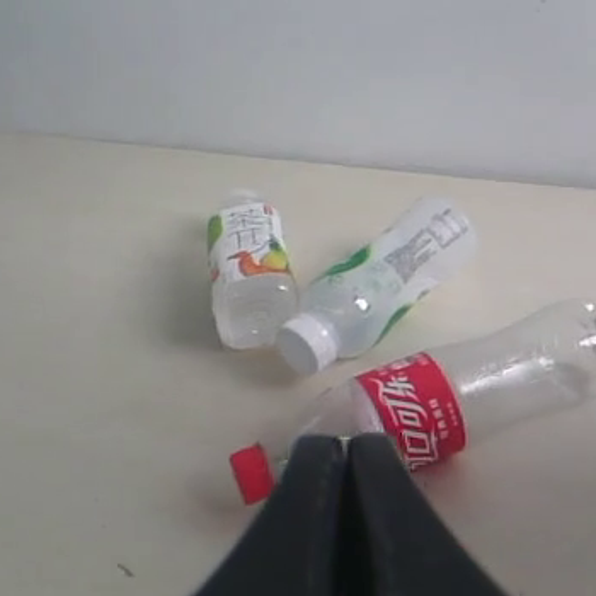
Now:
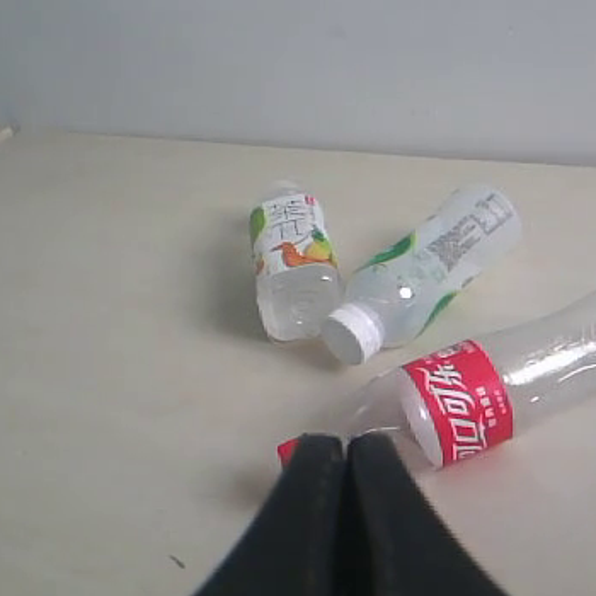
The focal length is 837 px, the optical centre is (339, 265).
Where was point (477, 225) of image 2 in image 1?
[433, 239]
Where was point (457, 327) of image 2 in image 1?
[411, 339]
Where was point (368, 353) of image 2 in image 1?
[323, 363]
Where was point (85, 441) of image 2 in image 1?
[33, 449]
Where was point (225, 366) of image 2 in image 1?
[178, 375]
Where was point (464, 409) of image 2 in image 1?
[416, 421]
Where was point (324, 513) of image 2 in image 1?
on the gripper
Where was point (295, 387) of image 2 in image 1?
[249, 397]
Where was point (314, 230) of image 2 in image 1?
[271, 240]
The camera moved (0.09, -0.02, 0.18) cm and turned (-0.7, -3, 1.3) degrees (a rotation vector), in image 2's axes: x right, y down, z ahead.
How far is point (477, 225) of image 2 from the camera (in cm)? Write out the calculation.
Match in image 1: (433, 239)
Lens distortion: small
With the camera's turn undone = (433, 239) rotated by (0.7, 3, -1.3) degrees = (477, 226)
Parallax in y = 226 - 225 = 1 px, too small to triangulate
Estimated depth ≈ 58.6 cm
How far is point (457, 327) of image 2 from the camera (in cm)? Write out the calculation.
Match in image 1: (411, 339)
Lens distortion: small
With the camera's turn undone = (411, 339) rotated by (0.7, 3, -1.3) degrees = (457, 327)
Parallax in x = 457 - 457 = 0 px, too small to triangulate
Estimated depth ≈ 59.8 cm
